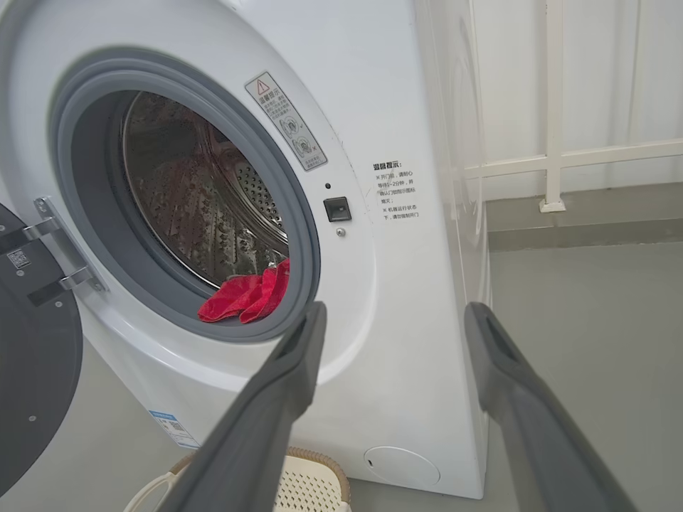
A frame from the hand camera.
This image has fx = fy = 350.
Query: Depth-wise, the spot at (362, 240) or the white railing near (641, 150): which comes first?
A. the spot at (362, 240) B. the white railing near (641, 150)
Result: A
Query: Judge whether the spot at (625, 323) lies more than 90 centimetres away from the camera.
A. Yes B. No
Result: B
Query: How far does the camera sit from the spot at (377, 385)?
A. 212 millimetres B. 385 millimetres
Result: B
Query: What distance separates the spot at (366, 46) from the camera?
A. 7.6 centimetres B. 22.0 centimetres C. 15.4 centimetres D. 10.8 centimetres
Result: B
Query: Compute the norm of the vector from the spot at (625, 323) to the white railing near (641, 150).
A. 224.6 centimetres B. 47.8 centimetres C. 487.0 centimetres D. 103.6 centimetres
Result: B
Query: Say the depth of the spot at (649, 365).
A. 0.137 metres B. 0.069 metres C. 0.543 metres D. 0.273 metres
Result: C
